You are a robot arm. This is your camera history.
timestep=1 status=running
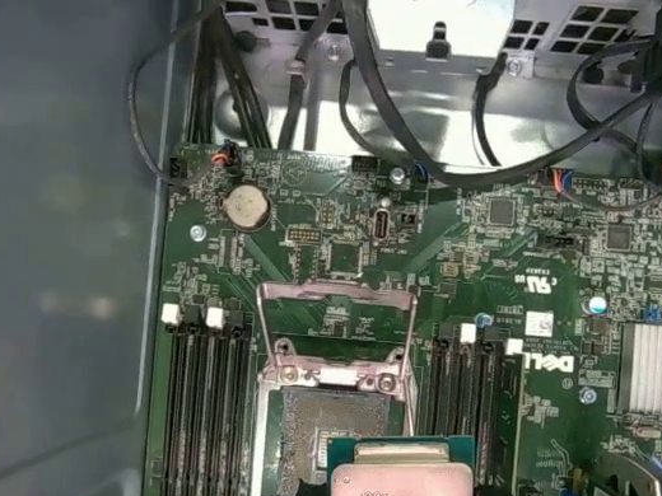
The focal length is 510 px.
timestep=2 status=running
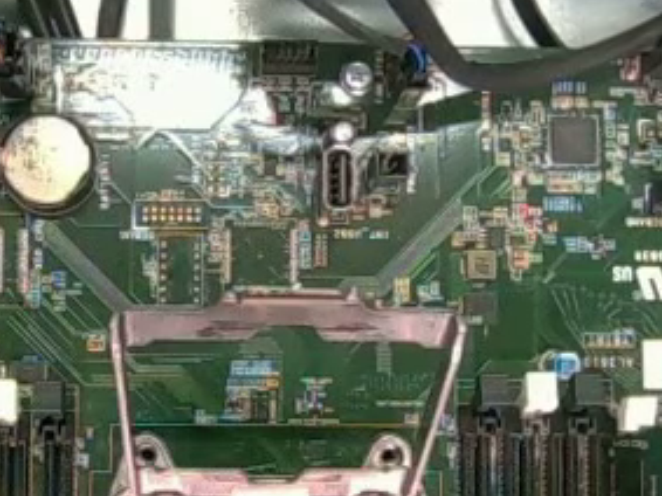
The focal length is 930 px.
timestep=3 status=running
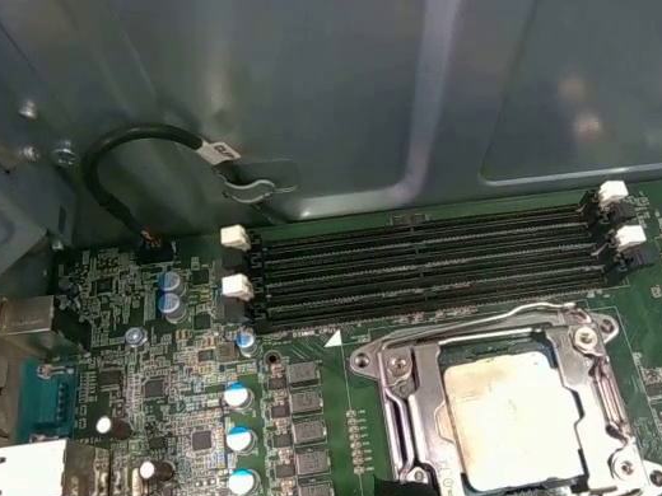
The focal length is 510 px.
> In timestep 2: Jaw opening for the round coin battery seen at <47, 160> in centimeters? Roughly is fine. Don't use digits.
two centimetres
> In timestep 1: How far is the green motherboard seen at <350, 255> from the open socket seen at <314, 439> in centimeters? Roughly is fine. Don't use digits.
nine centimetres
